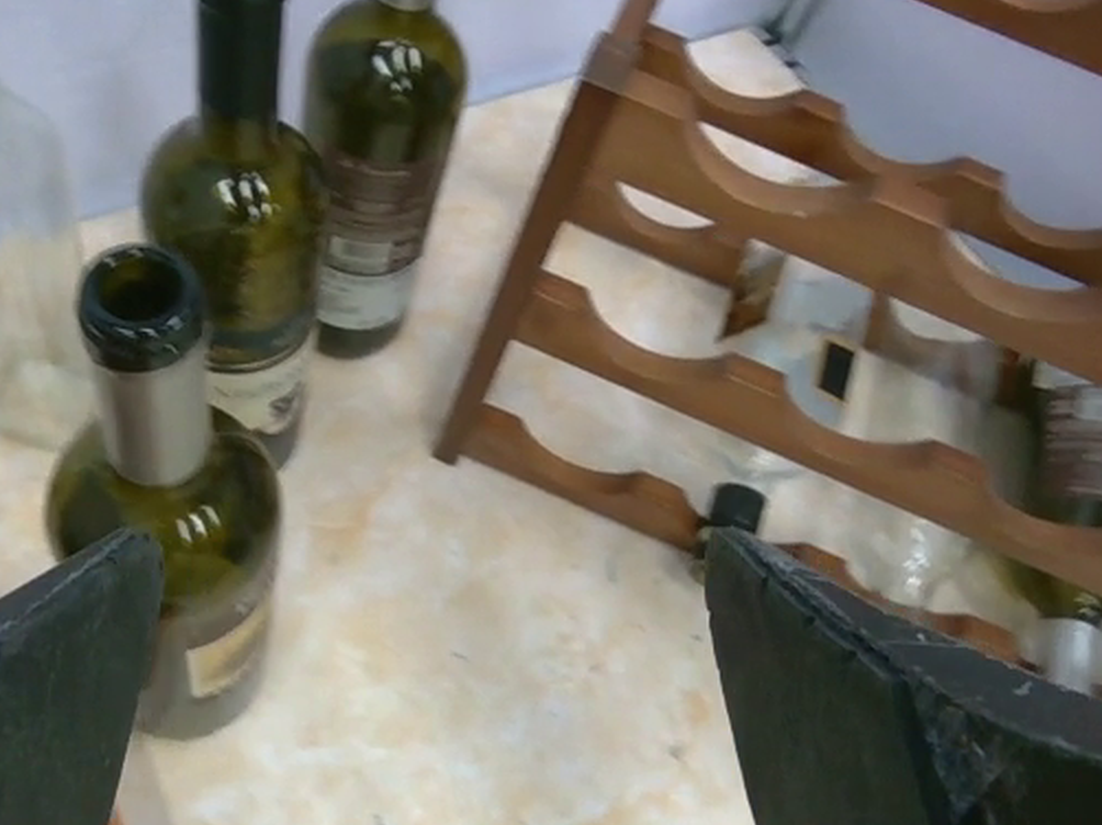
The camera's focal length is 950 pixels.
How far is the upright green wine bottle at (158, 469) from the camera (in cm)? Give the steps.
Physical span: about 6.5 cm
Edge pixels: (64, 455), (277, 487)
Apparent span = sqrt((277 - 64)^2 + (487 - 455)^2) = 215 px
Distance from the camera = focal length * physical span / apparent span = 950 * 6.5 / 215 = 28.7 cm
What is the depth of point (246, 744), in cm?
44.5
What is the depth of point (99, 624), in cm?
12.2
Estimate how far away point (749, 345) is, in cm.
53.5
